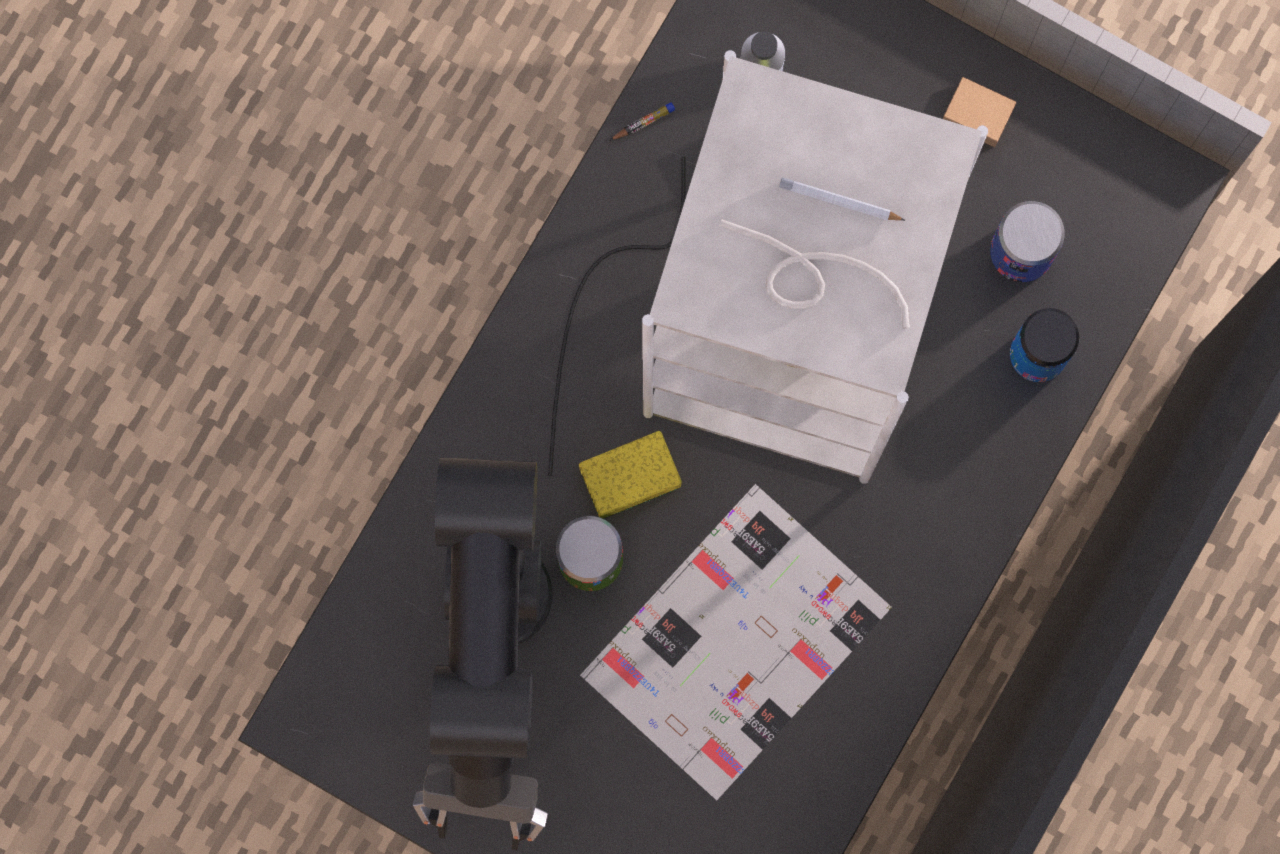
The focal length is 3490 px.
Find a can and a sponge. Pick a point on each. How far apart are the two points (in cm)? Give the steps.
Can: pixel (1044, 345), depth ≈ 389.6 cm
Sponge: pixel (630, 475), depth ≈ 396.0 cm
Gap across the image ≈ 48.5 cm
Depth gap = 396.0 − 389.6 = 6.4 cm
Distance = √(gap across the image² + depth gap²) = √(48.5² + 6.4²) = 48.9 cm
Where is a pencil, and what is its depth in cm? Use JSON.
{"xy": [645, 121], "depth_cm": 404.9}
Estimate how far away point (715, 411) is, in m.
3.995
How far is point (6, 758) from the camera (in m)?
4.901
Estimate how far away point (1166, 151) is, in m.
4.052
